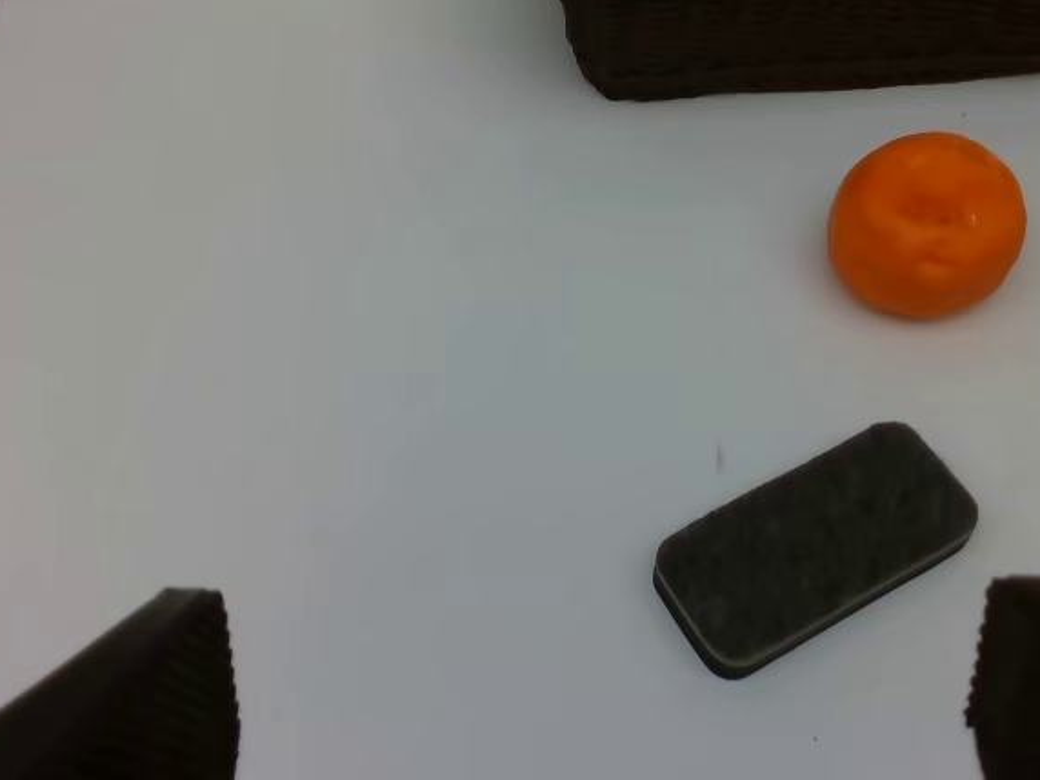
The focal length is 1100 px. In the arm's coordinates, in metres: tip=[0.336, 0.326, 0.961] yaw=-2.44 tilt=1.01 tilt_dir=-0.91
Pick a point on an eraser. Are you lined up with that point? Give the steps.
Eraser: pixel (817, 548)
Spot straight below the gripper: below the image
Error right in the image ~ 0.095 m
Error up in the image ~ 0.112 m
Image right, in the arm's axes = (cos(yaw), sin(yaw)) = (cos(-2.44), sin(-2.44)) = (-0.764, -0.645)
Image up, in the arm's axes = (-sin(yaw), cos(yaw)) = (0.645, -0.764)
Move = error right * image right + error up * image up = 0.095 * (-0.764, -0.645) + 0.112 * (0.645, -0.764) = (0.000, -0.147) m
Goal = tip + move = (0.336, 0.326) + (0.000, -0.147) = (0.336, 0.179) m
Length of the move = sqrt(0.000**2 + (-0.147)**2) = 0.147 m
Lined up (within 0.02 m)? 0.147 >= 0.02, so no
